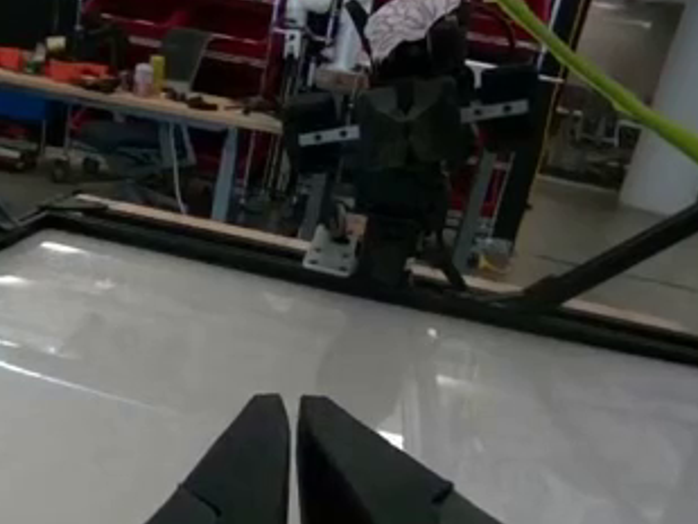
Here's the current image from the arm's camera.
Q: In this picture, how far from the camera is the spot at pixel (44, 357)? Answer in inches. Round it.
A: 19 inches
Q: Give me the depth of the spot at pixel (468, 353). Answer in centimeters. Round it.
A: 67 centimeters
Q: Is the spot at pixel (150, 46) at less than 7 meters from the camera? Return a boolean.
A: true
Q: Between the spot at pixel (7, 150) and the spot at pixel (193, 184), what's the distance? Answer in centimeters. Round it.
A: 183 centimeters
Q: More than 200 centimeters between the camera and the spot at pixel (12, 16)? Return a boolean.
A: true
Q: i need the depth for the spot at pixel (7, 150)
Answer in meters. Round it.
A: 4.65 meters
